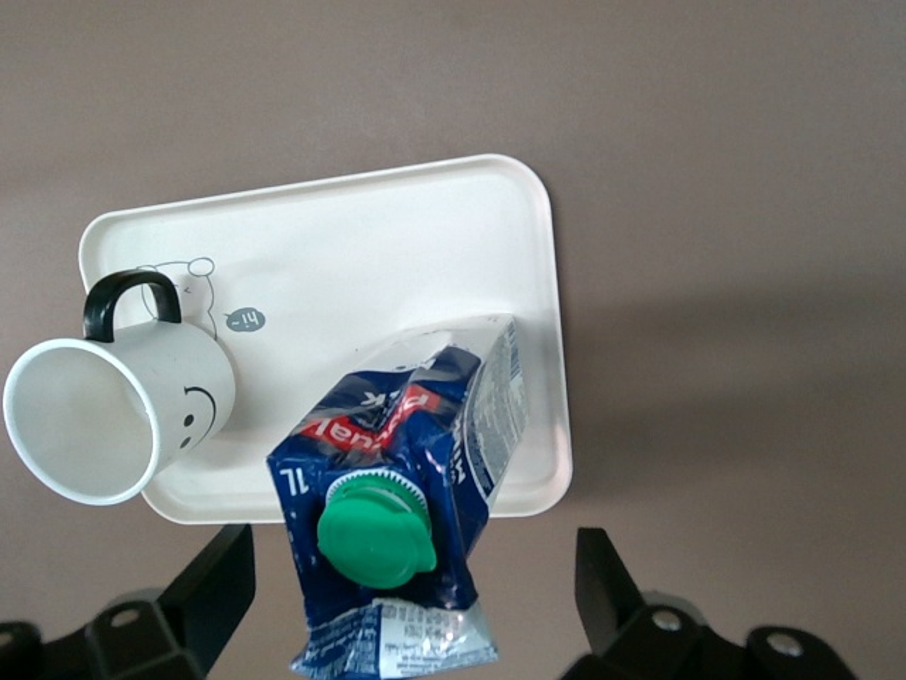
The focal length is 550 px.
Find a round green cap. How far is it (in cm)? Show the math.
Pixel: (375, 523)
Opposite edges: (363, 471), (383, 588)
Apparent size = √((383 − 363)² + (588 − 471)²) = 119 px
Actual size ≈ 3.3 cm
Distance from the camera = focal length × actual size ÷ apparent size = 550 × 3.3 ÷ 119 = 15.3 cm
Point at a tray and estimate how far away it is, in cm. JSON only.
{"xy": [300, 275], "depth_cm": 34.4}
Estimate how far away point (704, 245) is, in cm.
30.4
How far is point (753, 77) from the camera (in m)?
0.28
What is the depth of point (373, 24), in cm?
30.6
